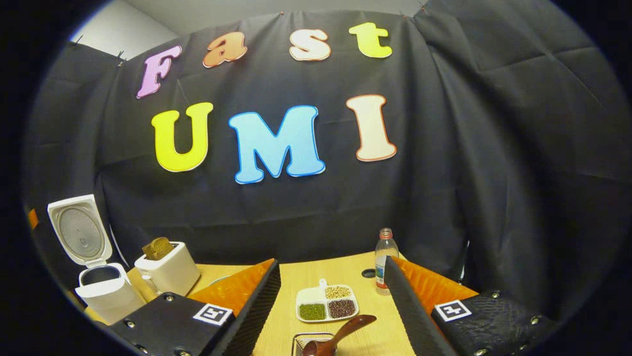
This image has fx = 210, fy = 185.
Q: If I'm looking through this camera, how far away is the spot at (392, 152)? No need to be exact.
A: Around 754 millimetres.
Q: please estimate depth for the spot at (301, 213)
No need to be exact.
A: Estimated at 750 millimetres.
Q: How much distance separates the camera from the spot at (210, 81)? No need to be exact.
A: 731 millimetres from the camera.
Q: Report the depth value at the spot at (243, 163). No need to be exact.
A: Depth: 742 millimetres.
Q: Estimate the distance between the camera and the spot at (270, 136). No need to be exact.
A: I'd estimate 743 millimetres.
